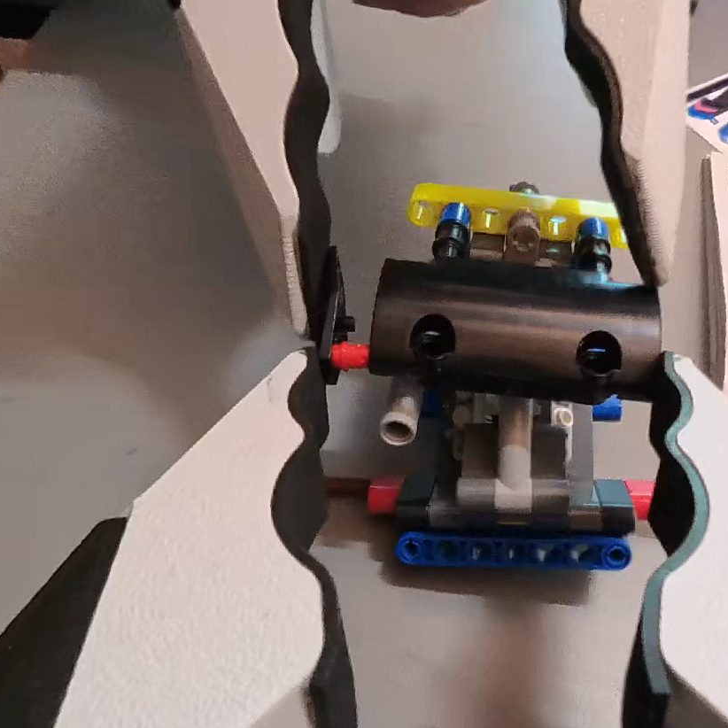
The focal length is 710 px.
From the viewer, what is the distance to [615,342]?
0.132 meters

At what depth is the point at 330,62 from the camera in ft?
0.626

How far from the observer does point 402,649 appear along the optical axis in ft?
0.537

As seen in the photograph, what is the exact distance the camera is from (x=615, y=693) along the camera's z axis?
0.506ft

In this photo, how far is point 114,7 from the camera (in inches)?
12.88

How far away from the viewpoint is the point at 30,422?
0.673 ft

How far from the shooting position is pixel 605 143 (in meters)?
0.135

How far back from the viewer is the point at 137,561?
88 millimetres
